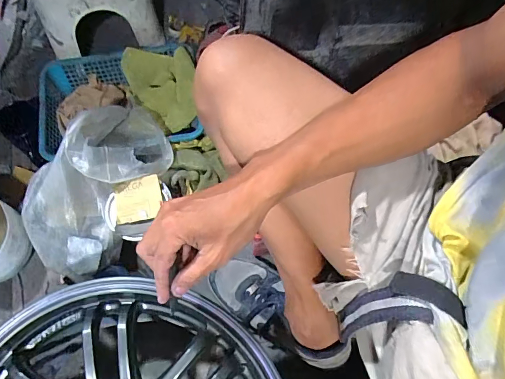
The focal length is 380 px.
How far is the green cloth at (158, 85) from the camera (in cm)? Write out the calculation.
Edge pixels: (177, 47), (176, 134)
Actual span: about 16.6 cm
Span in pixels = sqrt((177 - 176)^2 + (134 - 47)^2) = 87 px
Depth = focal length * actual span / span in pixels = 380 * 16.6 / 87 = 72.5 cm
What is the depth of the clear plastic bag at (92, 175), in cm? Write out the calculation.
Edge pixels: (139, 106), (45, 267)
Actual span: about 30.9 cm
Span in pixels = sqrt((139 - 45)^2 + (267 - 106)^2) = 186 px
Depth = focal length * actual span / span in pixels = 380 * 30.9 / 186 = 63.1 cm
